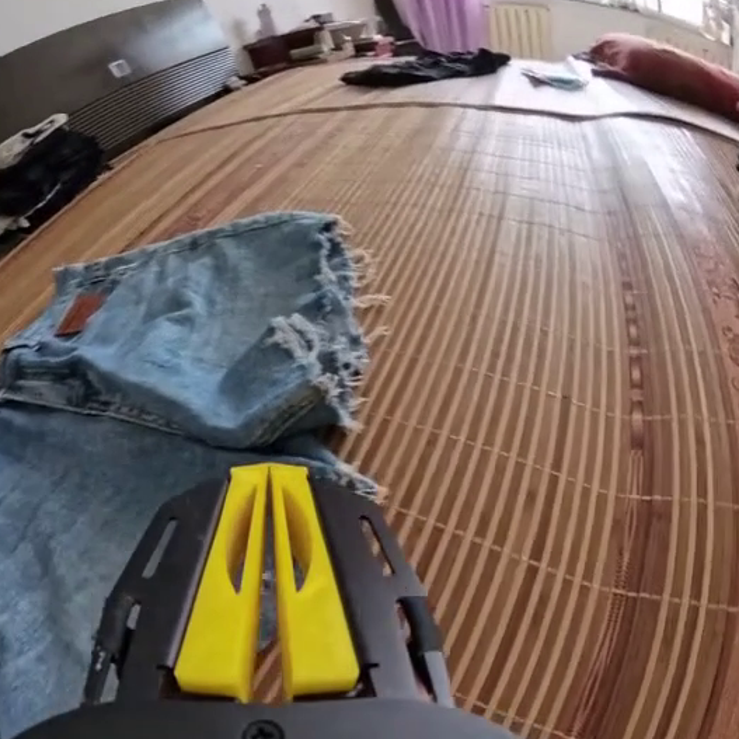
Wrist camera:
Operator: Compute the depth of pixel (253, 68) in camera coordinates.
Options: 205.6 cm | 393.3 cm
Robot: 205.6 cm
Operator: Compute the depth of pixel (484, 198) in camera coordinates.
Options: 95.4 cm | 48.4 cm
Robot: 48.4 cm
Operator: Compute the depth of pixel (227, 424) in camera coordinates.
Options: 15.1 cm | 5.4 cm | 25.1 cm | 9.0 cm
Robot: 25.1 cm
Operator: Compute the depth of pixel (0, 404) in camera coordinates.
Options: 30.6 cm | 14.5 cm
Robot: 30.6 cm
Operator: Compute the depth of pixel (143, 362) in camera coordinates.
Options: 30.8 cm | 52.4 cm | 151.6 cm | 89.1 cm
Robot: 30.8 cm
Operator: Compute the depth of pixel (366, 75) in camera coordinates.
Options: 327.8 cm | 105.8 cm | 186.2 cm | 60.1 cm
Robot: 105.8 cm
